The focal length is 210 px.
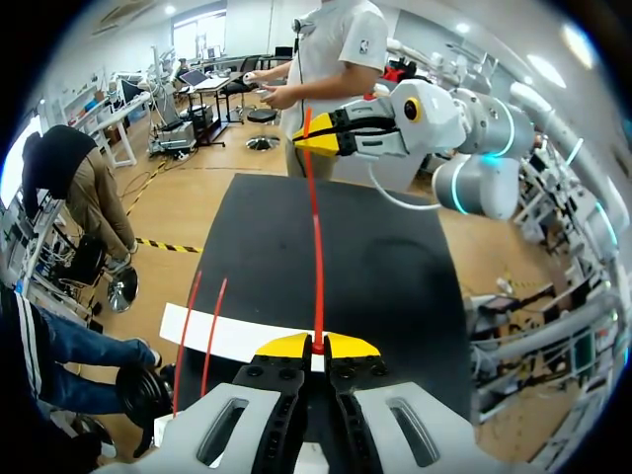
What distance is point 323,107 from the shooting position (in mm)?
573

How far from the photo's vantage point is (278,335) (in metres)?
0.282

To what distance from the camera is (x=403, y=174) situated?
174.5 cm

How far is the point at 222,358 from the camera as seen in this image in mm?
333

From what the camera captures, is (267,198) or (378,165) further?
(378,165)

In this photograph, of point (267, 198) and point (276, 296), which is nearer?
point (276, 296)

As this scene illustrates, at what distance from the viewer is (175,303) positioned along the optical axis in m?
1.053

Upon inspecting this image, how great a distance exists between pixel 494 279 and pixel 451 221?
75.2 cm

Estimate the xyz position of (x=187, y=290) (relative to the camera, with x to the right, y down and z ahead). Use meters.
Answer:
(-0.847, 0.296, 1.112)

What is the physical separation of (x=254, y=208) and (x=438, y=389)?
65.7 cm

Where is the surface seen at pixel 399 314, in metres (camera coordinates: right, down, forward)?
(0.179, 0.160, 0.433)

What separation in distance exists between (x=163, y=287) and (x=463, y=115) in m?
1.588

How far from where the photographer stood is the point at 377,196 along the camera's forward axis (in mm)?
639

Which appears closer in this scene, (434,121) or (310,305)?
(434,121)

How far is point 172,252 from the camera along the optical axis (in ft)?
4.036

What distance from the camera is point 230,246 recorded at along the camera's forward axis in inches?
18.61

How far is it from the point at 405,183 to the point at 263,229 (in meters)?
1.724

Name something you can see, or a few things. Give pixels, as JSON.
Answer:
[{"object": "red elastic band", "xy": [318, 256]}]
